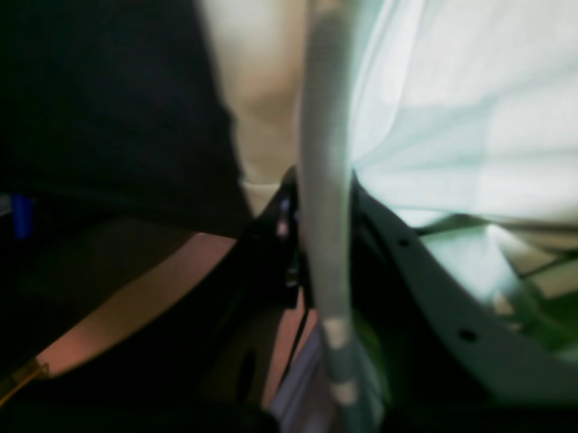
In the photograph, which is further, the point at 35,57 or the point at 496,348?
the point at 35,57

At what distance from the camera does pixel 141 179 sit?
0.272 meters

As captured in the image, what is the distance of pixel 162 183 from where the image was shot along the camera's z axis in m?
0.264

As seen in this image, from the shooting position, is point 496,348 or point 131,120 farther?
point 131,120

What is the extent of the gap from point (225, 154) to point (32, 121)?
0.622 ft

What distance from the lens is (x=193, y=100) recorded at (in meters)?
0.215

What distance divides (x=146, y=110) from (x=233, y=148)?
2.72 inches

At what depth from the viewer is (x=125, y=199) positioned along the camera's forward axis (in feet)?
0.958

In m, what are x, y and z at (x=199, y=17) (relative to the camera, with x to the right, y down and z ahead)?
(-0.049, -0.109, 0.188)

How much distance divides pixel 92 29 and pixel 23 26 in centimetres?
6.7

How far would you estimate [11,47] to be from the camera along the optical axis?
0.877 ft

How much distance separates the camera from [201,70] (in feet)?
0.666

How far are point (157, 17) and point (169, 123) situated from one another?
6.2 cm

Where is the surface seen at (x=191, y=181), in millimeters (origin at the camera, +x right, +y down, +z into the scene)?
(-69, -25, 249)

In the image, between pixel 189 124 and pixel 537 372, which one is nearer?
pixel 537 372

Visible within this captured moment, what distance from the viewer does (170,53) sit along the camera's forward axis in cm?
20.7

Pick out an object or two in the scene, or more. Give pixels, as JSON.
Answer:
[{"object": "T-shirt", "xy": [513, 120]}, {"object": "cloth", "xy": [327, 180]}]

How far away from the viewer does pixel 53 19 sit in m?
0.236
